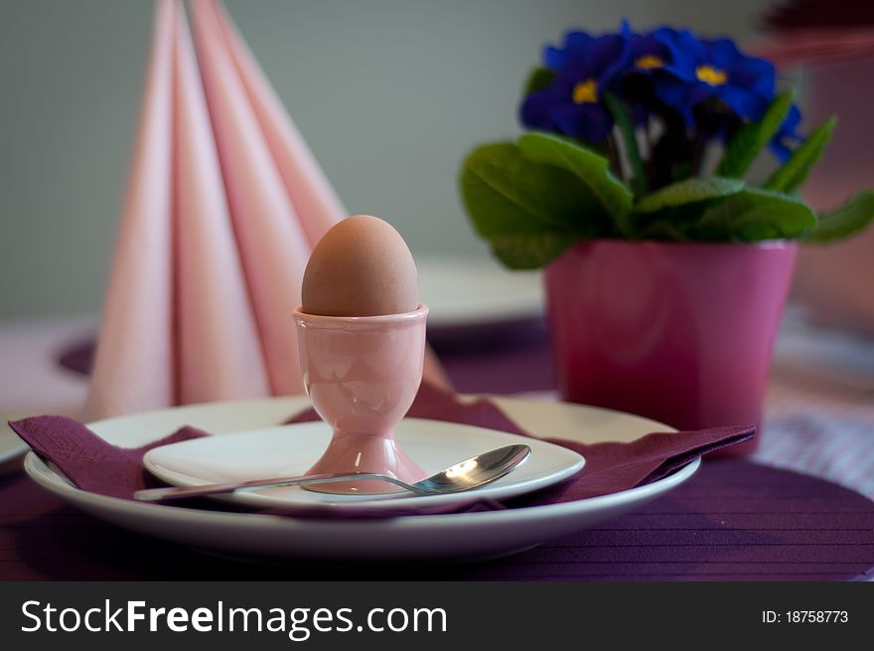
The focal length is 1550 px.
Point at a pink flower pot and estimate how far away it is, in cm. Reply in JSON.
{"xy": [668, 327], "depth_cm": 74.9}
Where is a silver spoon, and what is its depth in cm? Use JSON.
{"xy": [425, 487], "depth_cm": 57.4}
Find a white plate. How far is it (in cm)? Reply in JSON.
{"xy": [367, 531], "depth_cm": 50.9}
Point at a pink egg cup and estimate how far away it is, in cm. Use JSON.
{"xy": [364, 391], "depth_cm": 58.5}
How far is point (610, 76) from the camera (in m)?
0.736
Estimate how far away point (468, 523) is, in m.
0.511
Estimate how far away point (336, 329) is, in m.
0.575
